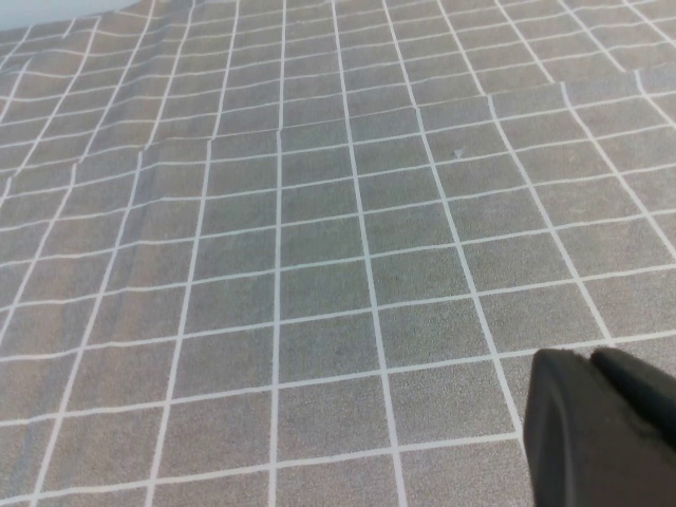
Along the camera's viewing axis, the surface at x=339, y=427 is 29 centimeters out.
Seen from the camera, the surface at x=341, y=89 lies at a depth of 54 centimeters.
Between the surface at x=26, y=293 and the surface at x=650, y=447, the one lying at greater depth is the surface at x=26, y=293.
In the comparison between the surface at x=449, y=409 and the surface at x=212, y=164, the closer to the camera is the surface at x=449, y=409.
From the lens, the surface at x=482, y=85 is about 51 centimeters away.
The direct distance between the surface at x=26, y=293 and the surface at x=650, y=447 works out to 39 centimeters.
